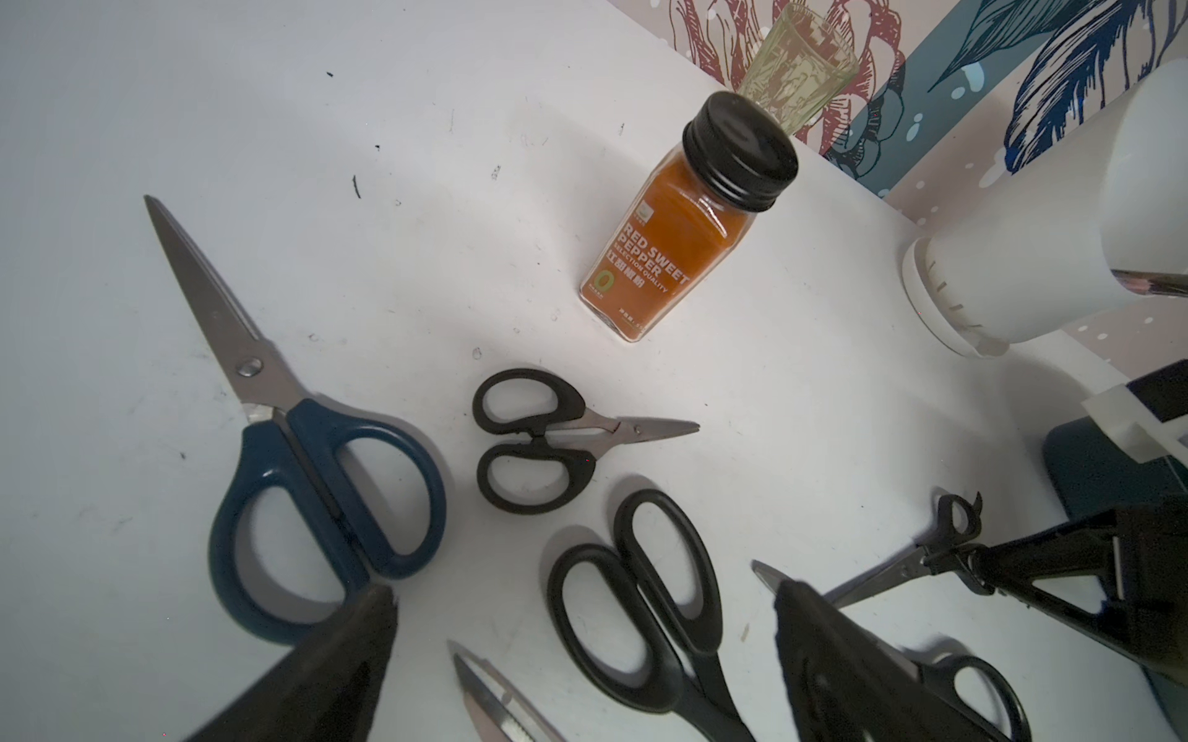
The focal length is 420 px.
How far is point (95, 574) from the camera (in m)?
0.118
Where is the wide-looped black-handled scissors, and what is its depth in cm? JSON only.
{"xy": [695, 697], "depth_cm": 16.2}
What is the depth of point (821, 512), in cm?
23.4
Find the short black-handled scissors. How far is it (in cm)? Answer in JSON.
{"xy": [579, 452], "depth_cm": 18.6}
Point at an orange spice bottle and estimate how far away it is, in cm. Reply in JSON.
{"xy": [724, 174], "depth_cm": 14.8}
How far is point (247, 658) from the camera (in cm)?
12.4
